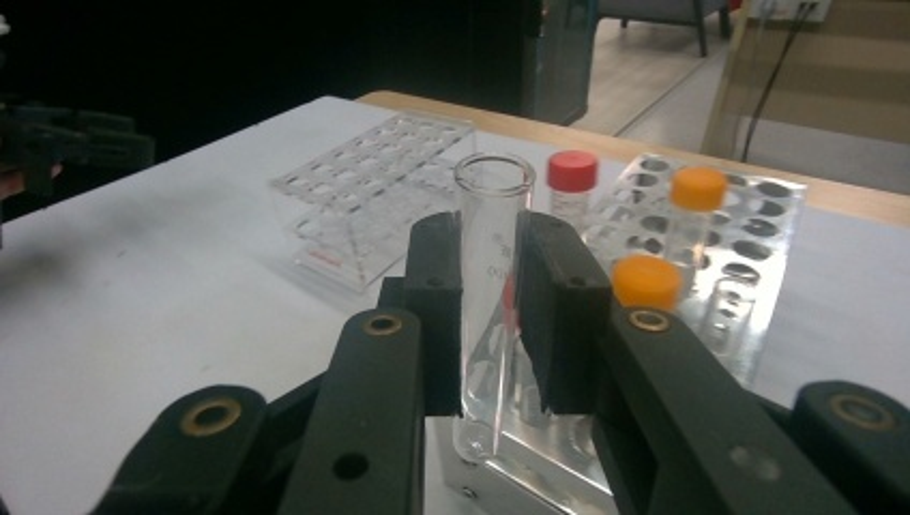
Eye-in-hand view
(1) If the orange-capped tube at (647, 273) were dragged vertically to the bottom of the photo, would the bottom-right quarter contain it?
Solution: yes
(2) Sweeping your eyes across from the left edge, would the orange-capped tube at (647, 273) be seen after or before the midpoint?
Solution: after
